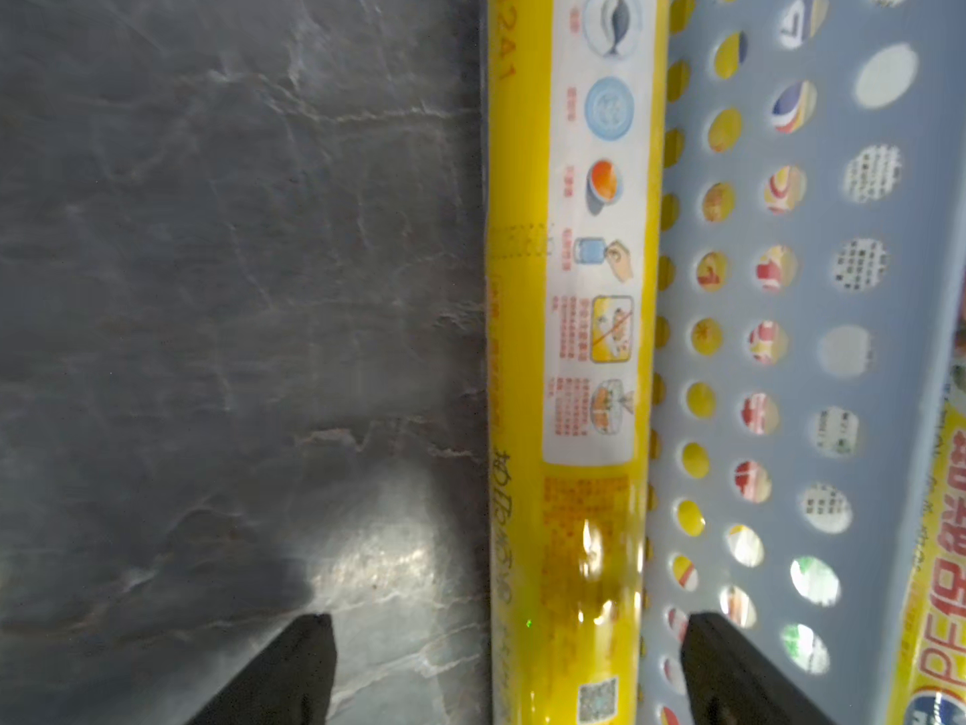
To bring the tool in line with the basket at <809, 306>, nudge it right.
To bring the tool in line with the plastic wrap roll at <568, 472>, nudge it right.
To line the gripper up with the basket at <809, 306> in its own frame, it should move 61 mm right and 61 mm up.
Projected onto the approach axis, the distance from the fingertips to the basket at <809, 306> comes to 23 mm.
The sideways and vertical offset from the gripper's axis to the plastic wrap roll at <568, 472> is 15 mm right and 29 mm up.
